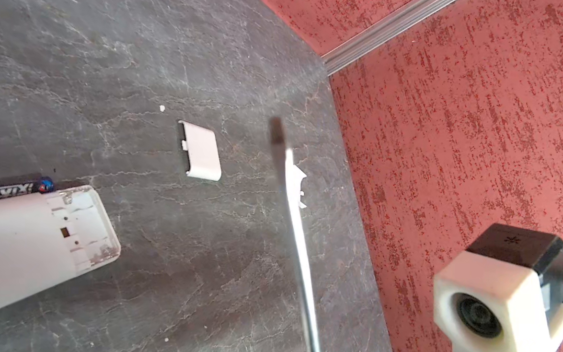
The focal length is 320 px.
In camera coordinates, pixel (x=365, y=145) has a depth of 76.2 centimetres.
The distance separating pixel (x=542, y=180) and pixel (x=365, y=145) is roughly 36.6 centimetres.
Measured from the camera, pixel (x=376, y=183) is 73.0 centimetres away.
Pixel (x=368, y=93) and pixel (x=97, y=49) sit about 59.6 centimetres from each other.
Pixel (x=0, y=324) appears at a camera distance of 19.8 centimetres.
The distance from pixel (x=335, y=1) to pixel (x=0, y=324) is 68.7 centimetres.
The camera is separated from pixel (x=335, y=1) by 68.2 centimetres.
